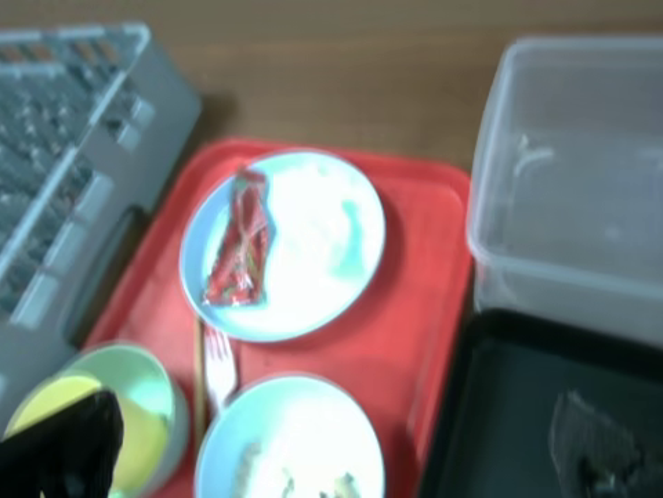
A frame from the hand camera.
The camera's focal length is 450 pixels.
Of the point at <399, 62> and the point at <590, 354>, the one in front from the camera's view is the point at <590, 354>.
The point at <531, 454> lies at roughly eleven inches from the camera.
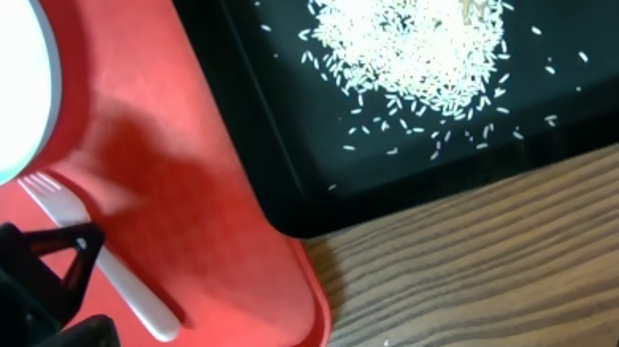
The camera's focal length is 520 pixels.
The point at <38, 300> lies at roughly twelve inches from the camera.
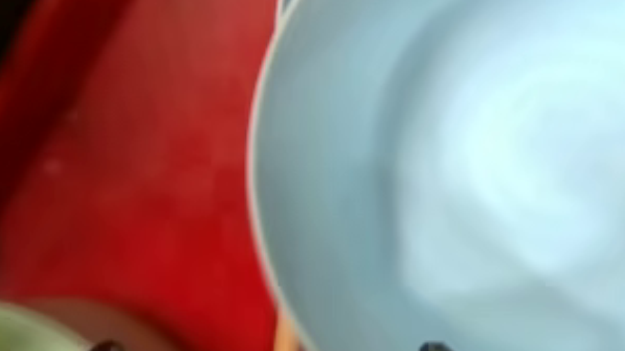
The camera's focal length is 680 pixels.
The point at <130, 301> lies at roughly eight inches from the camera.
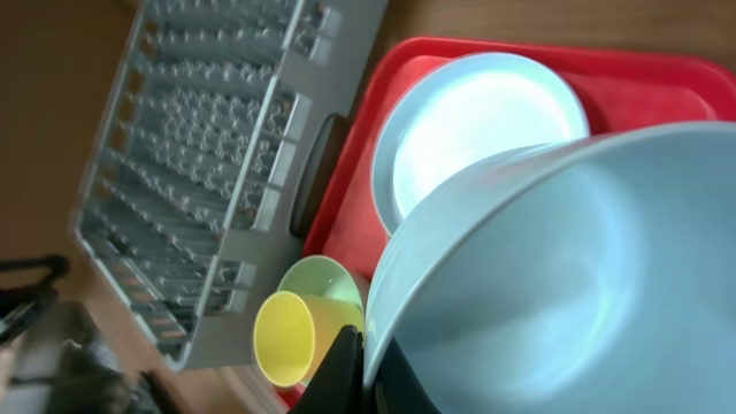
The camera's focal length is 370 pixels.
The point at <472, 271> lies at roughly five inches from the camera.
